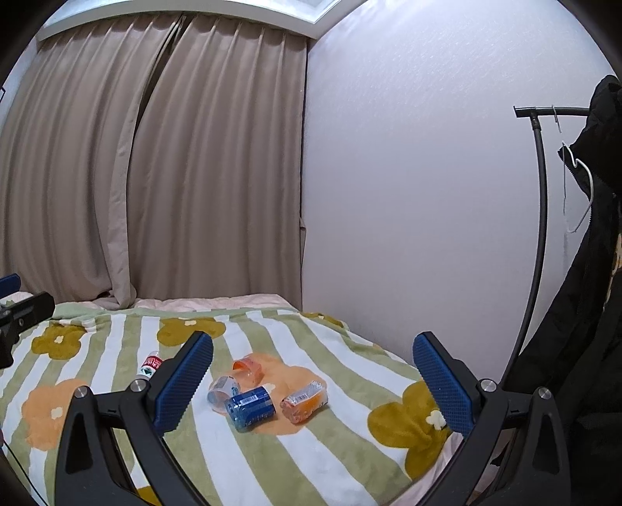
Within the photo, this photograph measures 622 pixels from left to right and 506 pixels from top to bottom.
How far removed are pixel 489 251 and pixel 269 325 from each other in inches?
27.34

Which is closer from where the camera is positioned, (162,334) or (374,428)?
(374,428)

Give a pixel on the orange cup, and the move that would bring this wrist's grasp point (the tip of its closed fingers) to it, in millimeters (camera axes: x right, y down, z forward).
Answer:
(249, 369), offset (-151, 212, 397)

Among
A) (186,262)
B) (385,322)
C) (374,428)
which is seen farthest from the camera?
(186,262)

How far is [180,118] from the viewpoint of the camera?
0.958 metres

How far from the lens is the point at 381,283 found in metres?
0.872

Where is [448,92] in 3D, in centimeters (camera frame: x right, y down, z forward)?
(45.2, -57.2, 53.3)

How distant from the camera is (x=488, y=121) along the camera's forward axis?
17.60 inches

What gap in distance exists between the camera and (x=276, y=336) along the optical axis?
69.8 cm

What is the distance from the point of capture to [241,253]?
1272 millimetres

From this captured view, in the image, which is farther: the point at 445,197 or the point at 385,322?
the point at 385,322

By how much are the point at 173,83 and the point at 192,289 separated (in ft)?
3.920

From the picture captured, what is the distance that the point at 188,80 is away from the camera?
91.2 centimetres

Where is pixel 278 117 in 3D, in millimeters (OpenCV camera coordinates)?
(-200, -891, 1227)

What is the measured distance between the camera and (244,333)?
0.691 m

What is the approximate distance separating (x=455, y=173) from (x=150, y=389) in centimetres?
78.2

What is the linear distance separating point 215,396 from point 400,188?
82.7 centimetres

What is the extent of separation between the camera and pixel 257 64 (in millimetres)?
1081

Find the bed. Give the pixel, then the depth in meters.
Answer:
[334, 448], 0.329 meters
